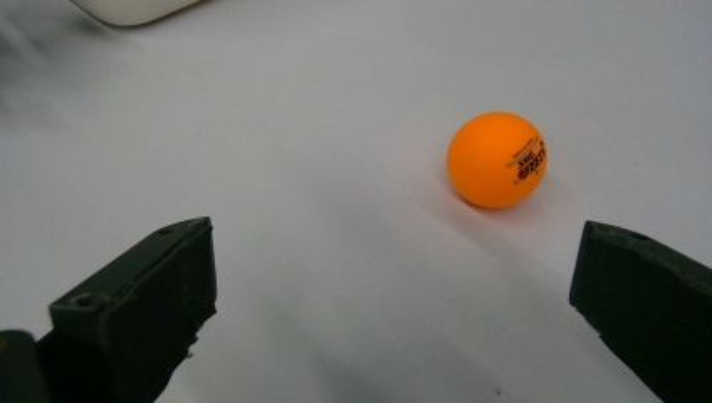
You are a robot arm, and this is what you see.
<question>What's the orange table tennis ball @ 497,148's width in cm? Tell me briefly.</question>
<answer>3.7 centimetres or so.</answer>
